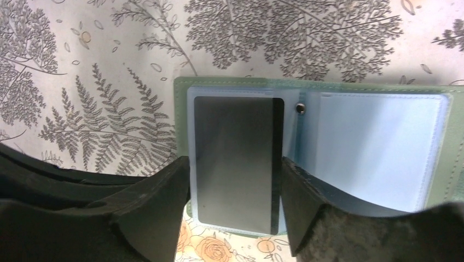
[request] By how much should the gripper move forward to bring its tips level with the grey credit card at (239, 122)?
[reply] About 0.014 m.
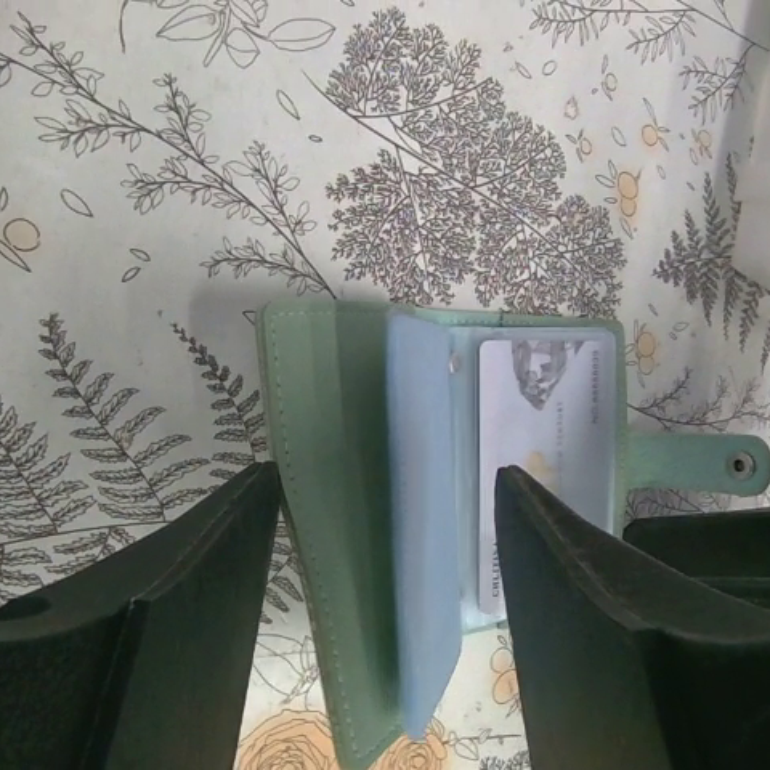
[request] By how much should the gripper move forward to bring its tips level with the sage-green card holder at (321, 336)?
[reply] About 0.025 m.
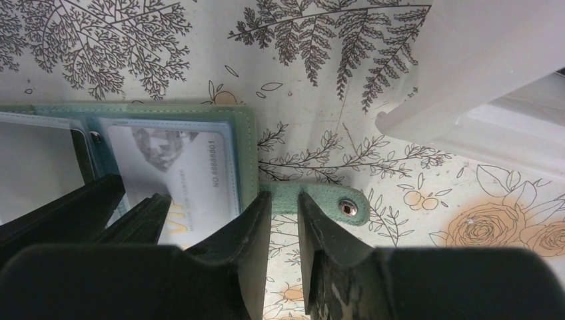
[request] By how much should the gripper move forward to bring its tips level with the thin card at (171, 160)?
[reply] About 0.006 m.
